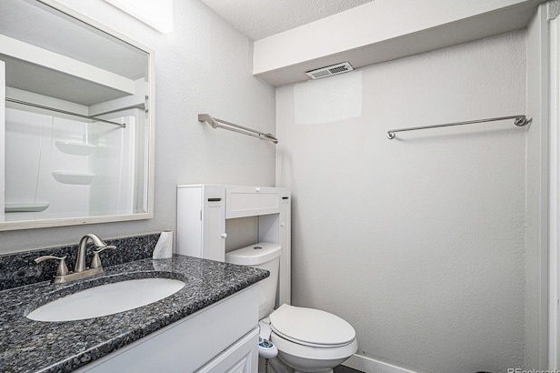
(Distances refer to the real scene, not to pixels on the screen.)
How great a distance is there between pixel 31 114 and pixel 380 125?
176cm

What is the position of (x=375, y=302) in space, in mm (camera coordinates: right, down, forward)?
(624, 764, 1770)

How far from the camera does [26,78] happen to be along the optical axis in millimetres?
866

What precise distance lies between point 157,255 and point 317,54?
1.47 m

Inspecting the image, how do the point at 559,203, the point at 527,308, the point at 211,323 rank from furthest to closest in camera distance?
the point at 527,308
the point at 559,203
the point at 211,323

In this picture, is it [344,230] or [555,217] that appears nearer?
[555,217]

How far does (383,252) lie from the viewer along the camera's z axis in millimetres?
1750

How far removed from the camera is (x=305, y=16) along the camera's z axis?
1.66 meters

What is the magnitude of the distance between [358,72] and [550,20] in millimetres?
927

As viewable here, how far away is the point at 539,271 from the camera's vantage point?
123cm

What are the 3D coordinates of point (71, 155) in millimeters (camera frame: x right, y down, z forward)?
(-768, -115, 969)

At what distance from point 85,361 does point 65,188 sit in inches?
27.2

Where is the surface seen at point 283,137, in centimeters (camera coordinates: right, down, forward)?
(2, -40, 217)

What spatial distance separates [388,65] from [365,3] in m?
0.40

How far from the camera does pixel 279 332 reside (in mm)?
1381

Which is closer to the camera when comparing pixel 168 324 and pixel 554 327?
pixel 168 324

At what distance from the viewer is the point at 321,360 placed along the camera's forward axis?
1263 millimetres

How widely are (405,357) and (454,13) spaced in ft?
6.39

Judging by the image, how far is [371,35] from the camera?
1534mm

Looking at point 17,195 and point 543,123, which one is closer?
point 17,195

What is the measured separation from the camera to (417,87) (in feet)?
5.52

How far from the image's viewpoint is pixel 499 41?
148 cm

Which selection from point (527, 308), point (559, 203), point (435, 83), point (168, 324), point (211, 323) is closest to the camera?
point (168, 324)
